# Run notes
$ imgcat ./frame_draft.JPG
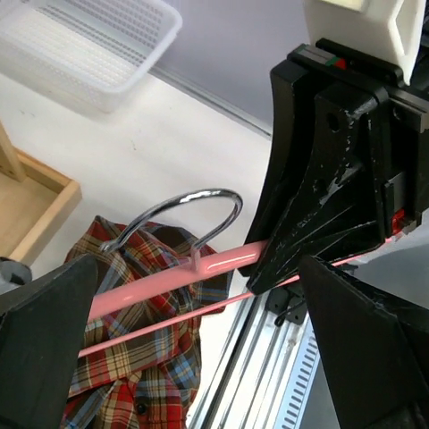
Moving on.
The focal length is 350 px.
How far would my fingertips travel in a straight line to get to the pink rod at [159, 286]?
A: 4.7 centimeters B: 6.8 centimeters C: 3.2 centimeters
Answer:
A: 4.7 centimeters
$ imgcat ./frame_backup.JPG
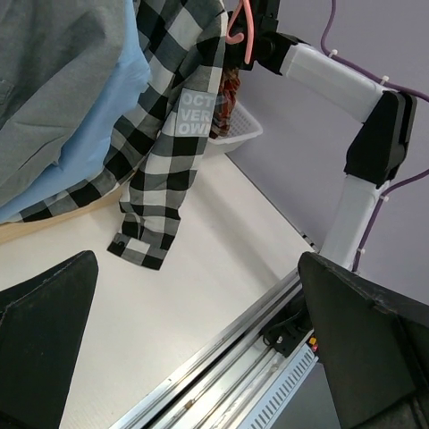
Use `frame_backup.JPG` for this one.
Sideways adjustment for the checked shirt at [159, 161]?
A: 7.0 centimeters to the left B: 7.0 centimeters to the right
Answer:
A: 7.0 centimeters to the left
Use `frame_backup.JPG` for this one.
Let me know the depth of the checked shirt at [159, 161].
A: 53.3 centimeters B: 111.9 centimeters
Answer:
A: 53.3 centimeters
